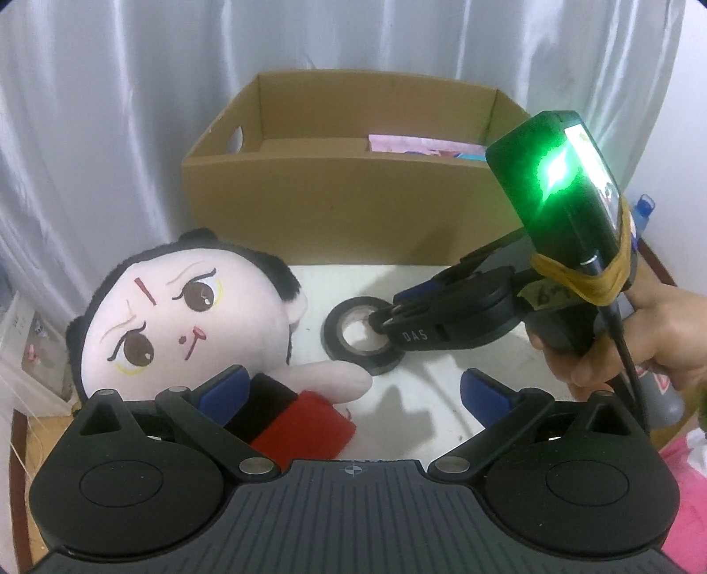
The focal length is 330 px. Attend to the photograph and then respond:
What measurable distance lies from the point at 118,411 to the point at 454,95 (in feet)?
1.592

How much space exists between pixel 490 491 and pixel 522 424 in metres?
0.029

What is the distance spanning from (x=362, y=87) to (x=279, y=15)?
0.552 ft

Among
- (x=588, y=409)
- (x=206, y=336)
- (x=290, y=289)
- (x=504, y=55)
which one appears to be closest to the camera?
(x=588, y=409)

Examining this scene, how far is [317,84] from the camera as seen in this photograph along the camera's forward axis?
1.212ft

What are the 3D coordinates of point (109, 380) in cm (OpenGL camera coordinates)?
(-14.2, -5.0, -14.6)

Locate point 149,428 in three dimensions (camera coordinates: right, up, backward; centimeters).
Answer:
(-5.9, -3.9, -7.5)

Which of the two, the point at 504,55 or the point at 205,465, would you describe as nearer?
the point at 205,465

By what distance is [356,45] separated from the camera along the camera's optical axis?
0.389 metres

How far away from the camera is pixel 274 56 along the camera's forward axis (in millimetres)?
376

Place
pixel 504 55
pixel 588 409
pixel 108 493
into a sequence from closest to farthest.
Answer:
1. pixel 108 493
2. pixel 588 409
3. pixel 504 55

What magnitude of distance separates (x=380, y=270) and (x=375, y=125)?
0.237 meters

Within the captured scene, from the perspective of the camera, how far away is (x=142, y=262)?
0.636 feet

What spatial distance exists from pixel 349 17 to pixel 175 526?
54.3 centimetres

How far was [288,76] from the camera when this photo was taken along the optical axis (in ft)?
1.175

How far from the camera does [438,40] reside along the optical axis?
0.353 metres

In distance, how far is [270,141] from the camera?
419mm

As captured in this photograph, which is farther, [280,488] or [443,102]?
[443,102]

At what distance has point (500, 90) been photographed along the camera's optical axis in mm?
370

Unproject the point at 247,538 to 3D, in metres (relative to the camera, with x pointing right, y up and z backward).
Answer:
(-0.017, -0.039, -0.040)

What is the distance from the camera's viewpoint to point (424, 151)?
0.407m

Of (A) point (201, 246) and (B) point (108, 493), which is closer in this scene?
(B) point (108, 493)

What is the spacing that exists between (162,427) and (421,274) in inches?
10.62
